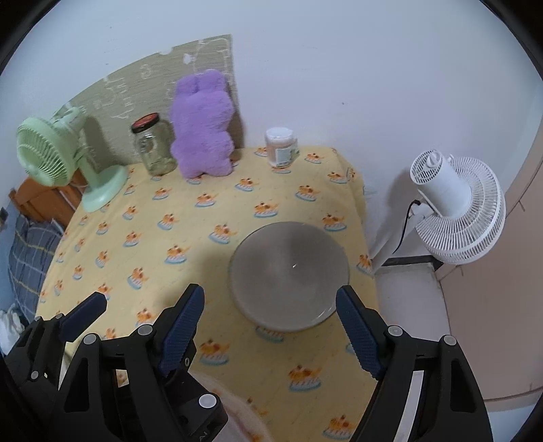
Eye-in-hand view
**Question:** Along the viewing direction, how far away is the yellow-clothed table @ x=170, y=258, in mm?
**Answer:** The depth is 305 mm.

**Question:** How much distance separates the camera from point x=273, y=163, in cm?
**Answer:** The depth is 40.9 cm.

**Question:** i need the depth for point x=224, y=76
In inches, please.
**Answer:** 12.5 in.

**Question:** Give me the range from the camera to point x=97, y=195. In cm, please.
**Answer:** Point x=97, y=195 sits about 39.8 cm away.

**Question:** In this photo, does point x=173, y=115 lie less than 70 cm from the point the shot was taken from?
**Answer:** yep

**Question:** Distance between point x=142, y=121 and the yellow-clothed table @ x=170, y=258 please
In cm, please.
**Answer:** Looks like 30.6 cm.

